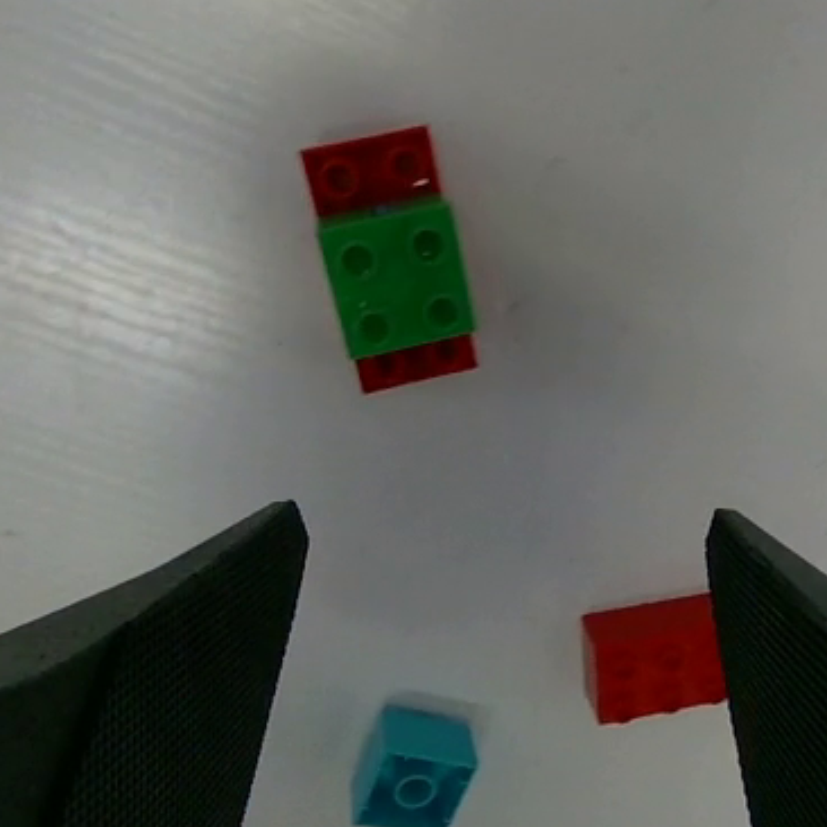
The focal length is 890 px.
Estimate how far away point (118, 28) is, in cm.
20.5
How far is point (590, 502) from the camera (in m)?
0.280
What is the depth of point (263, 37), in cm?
21.3
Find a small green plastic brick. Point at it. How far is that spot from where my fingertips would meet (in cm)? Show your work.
Where the fingertips would meet: at (501, 520), depth: about 14.9 cm
Small green plastic brick: at (392, 260), depth: about 20.1 cm
Forward = object depth - fingertip depth = 20.1 - 14.9 = 5.2 cm
Right of the fingertips: about -2.7 cm
Down from the fingertips: about -5.3 cm
Straight-line distance = sqrt(forward^2 + right^2 + down^2) = sqrt(5.2^2 + (-2.7)^2 + (-5.3)^2) = 7.9 cm
